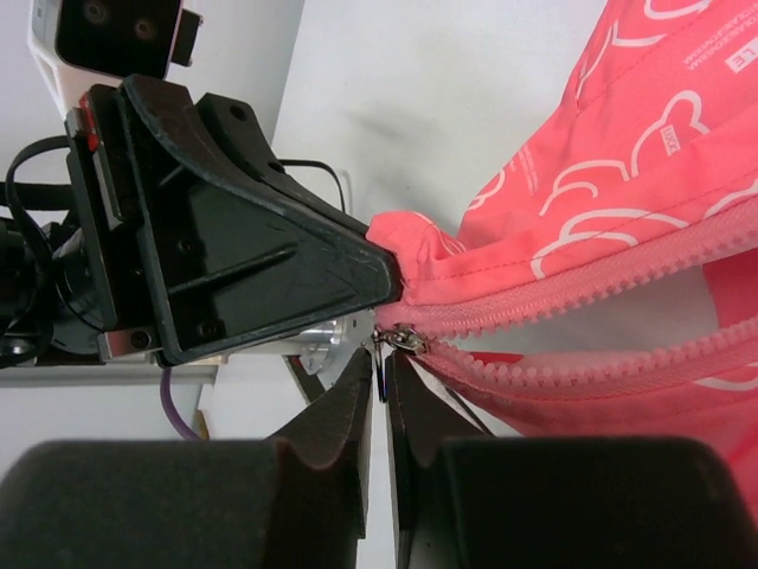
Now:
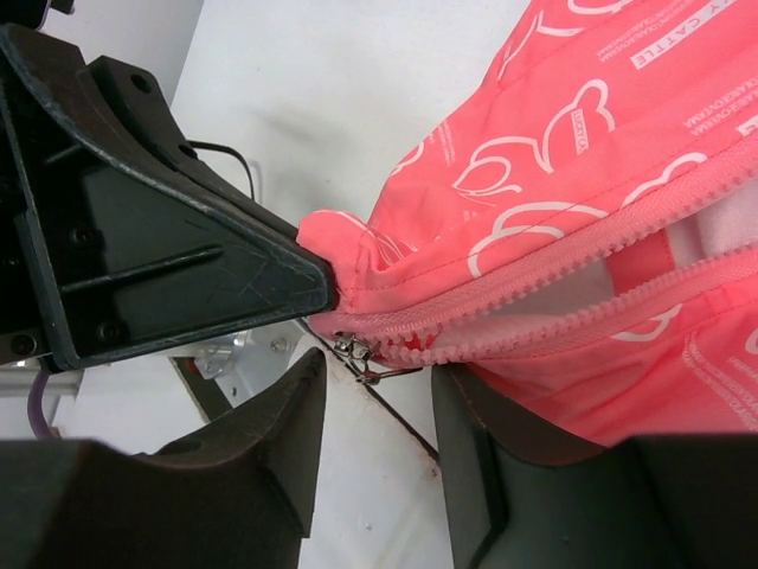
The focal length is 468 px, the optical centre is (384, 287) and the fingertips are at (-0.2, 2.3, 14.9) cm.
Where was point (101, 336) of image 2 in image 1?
[200, 332]
